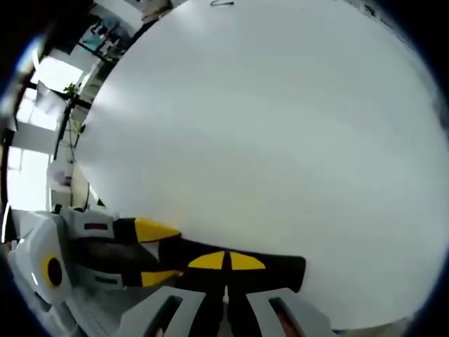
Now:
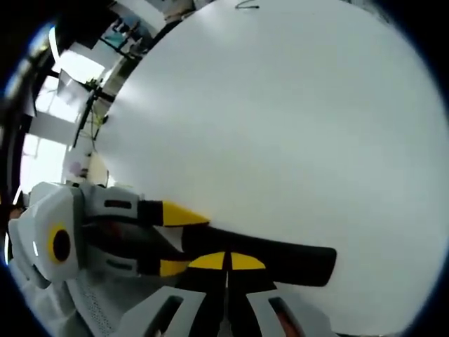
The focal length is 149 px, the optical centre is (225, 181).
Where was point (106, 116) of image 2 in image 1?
[84, 125]
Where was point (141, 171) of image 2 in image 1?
[120, 180]
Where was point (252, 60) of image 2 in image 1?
[223, 60]
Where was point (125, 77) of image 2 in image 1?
[103, 80]
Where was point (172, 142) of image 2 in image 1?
[146, 150]
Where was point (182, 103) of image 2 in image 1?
[154, 109]
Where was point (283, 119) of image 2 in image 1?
[253, 121]
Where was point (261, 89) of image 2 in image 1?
[231, 90]
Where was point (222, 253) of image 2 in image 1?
on the gripper
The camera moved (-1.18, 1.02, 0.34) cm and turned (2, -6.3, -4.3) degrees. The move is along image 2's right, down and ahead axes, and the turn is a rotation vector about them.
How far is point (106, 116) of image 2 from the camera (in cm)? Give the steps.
Same point in image 1: (84, 125)
Lens distortion: too large to triangulate
Estimated depth ≈ 40.4 cm
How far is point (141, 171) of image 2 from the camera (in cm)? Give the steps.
Same point in image 1: (120, 180)
Lens distortion: too large to triangulate
Estimated depth ≈ 22.1 cm
